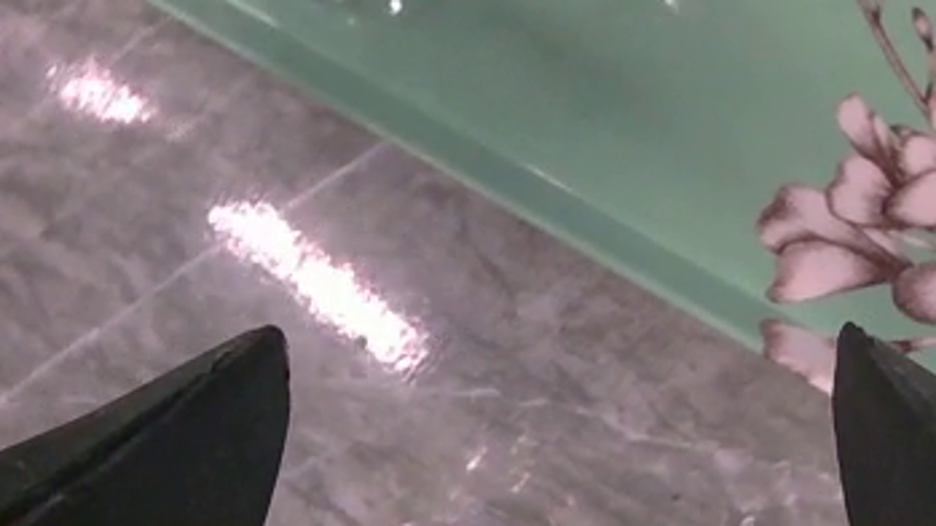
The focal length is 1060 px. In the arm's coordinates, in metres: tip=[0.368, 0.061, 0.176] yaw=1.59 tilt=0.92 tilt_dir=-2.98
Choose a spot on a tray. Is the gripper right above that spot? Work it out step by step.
Tray: at (706, 71)
Where the gripper would land: (674, 306)
Error right in the image ~ 0.008 m
Error up in the image ~ 0.067 m
Image right, in the arm's axes = (cos(yaw), sin(yaw)) = (cos(1.59), sin(1.59)) = (-0.019, 1.000)
Image up, in the arm's axes = (-sin(yaw), cos(yaw)) = (-1.000, -0.019)
Move = error right * image right + error up * image up = 0.008 * (-0.019, 1.000) + 0.067 * (-1.000, -0.019) = (-0.067, 0.007) m
Goal = tip + move = (0.368, 0.061) + (-0.067, 0.007) = (0.301, 0.068) m
Distance to move = sqrt((-0.067)**2 + 0.007**2) = 0.067 m
Lined up (within 0.02 m)? 0.067 >= 0.02, so no
